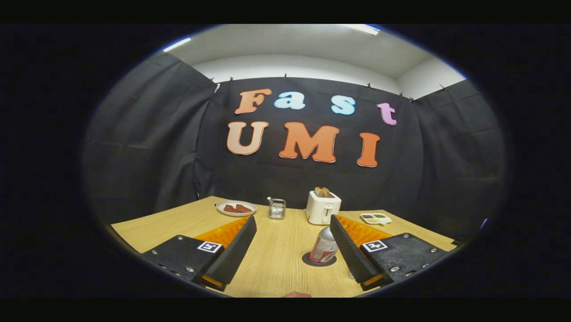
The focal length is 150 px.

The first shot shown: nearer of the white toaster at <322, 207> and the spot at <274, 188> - The white toaster at <322, 207>.
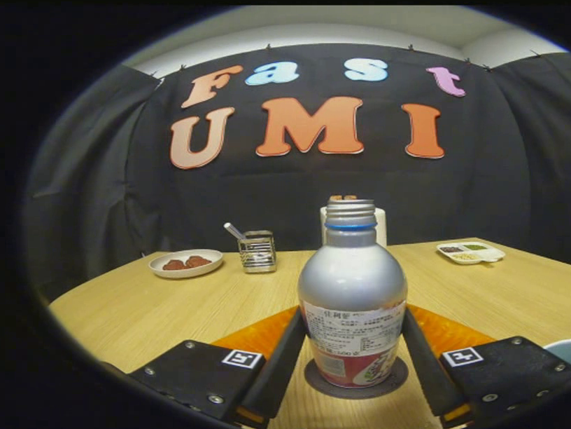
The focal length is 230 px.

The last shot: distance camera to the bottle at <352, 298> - 9.5 cm.
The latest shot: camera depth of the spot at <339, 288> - 9.8 cm.
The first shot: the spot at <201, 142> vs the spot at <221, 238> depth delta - 86.8 cm.
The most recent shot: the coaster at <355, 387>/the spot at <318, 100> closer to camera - The coaster at <355, 387>.
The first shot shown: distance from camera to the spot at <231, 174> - 96.6 cm.
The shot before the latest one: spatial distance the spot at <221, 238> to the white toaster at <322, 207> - 58.7 cm.
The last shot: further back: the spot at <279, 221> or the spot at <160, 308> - The spot at <279, 221>.
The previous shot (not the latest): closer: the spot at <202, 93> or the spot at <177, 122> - The spot at <177, 122>.
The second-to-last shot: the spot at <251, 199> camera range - 95.3 cm.
